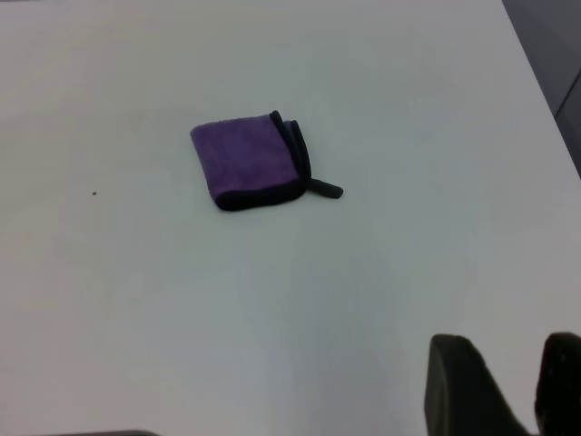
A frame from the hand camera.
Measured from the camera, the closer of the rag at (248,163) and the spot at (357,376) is the spot at (357,376).
